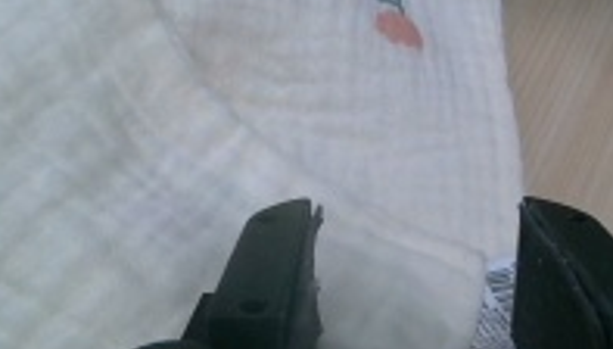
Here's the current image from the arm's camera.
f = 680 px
Q1. depth check: the surface at (371, 4) vs the surface at (147, 148), which is farther
A1. From the camera's viewpoint, the farther of the surface at (371, 4) and the surface at (147, 148) is the surface at (371, 4).

Q2. depth check: the surface at (256, 325) vs the surface at (281, 76), which is farther
A2. From the camera's viewpoint, the farther of the surface at (256, 325) and the surface at (281, 76) is the surface at (281, 76).

Q3. depth check: the surface at (194, 126) vs the surface at (580, 45), which is farther
A3. From the camera's viewpoint, the farther of the surface at (194, 126) and the surface at (580, 45) is the surface at (580, 45).

Q4. Give me the range from the camera to the surface at (60, 325).
A4. In this image, the depth of the surface at (60, 325) is roughly 0.125 m.

Q5. How far off is the surface at (371, 4) from the surface at (580, 45)?
A5. The segment joining the surface at (580, 45) and the surface at (371, 4) has a length of 0.065 m.

